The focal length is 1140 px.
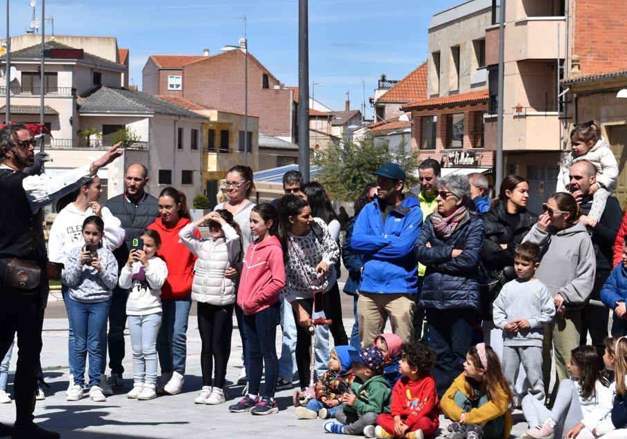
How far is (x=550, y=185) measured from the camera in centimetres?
4208

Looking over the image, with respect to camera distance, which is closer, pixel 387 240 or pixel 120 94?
pixel 387 240

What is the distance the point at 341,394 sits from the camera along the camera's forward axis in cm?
914

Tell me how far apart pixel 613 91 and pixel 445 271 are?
92.7ft

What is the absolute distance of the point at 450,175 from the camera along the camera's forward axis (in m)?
9.53

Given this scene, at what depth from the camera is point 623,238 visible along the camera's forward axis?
29.8 ft

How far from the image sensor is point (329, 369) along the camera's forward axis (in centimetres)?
932

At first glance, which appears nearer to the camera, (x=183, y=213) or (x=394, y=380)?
(x=394, y=380)

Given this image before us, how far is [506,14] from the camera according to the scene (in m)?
43.0

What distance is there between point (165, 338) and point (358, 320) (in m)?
1.94

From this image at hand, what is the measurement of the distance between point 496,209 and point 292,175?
2198 mm

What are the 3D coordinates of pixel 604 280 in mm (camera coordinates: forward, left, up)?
(9372, -2402, -501)

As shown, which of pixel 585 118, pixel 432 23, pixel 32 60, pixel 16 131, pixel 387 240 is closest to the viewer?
pixel 16 131

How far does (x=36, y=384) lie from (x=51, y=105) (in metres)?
66.7

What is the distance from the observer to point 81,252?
9996 millimetres

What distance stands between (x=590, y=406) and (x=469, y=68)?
1727 inches

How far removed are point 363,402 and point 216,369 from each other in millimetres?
1861

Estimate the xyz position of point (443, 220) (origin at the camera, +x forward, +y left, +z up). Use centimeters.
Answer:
(947, -109, -1)

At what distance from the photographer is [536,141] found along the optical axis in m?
41.7

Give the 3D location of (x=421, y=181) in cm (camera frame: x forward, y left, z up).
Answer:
(1081, -103, 36)

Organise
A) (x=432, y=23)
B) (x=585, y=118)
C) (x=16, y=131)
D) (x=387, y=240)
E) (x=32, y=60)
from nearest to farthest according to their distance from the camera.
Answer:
(x=16, y=131) < (x=387, y=240) < (x=585, y=118) < (x=432, y=23) < (x=32, y=60)

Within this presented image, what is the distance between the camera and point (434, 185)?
10.8 metres
